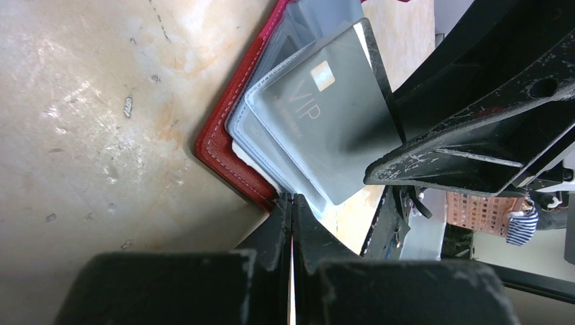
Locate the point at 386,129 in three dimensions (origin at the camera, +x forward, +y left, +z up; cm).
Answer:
(15.4, -5.0, 1.7)

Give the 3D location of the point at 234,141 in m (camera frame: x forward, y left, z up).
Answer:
(0.114, 0.023, 0.008)

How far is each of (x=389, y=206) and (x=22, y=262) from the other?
32.1 cm

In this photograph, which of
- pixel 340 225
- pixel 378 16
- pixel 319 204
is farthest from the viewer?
pixel 378 16

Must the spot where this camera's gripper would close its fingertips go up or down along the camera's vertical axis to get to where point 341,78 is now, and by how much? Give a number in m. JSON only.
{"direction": "up", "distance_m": 0.055}

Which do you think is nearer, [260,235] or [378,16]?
[260,235]

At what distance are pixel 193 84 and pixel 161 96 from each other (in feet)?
0.046

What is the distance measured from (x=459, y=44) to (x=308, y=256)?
0.136 metres

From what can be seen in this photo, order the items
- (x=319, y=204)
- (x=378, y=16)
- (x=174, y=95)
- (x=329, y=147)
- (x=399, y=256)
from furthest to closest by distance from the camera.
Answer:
(x=399, y=256) > (x=378, y=16) > (x=319, y=204) > (x=329, y=147) > (x=174, y=95)

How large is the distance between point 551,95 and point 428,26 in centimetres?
40.1

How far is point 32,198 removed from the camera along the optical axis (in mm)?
69

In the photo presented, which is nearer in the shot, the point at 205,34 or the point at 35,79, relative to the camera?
the point at 35,79

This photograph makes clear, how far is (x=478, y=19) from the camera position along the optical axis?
143mm

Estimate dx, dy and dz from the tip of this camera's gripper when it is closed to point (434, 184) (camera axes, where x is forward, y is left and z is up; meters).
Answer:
(0.002, -0.074, 0.008)

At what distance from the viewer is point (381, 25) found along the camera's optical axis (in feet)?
0.880

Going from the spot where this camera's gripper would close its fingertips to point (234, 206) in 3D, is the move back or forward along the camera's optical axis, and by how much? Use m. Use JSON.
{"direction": "back", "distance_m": 0.023}

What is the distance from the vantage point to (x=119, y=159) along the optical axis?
0.085 meters

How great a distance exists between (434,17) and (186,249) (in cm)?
59.4

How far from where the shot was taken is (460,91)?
0.158m

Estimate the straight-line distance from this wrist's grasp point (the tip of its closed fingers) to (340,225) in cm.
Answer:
9.1

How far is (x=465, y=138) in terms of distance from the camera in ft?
0.452

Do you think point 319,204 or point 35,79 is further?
point 319,204

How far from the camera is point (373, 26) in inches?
9.84

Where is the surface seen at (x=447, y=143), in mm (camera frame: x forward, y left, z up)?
(136, -72, 9)

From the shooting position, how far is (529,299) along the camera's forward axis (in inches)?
142.25

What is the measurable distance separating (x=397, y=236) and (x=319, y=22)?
0.945 feet

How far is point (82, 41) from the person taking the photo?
7.4 cm
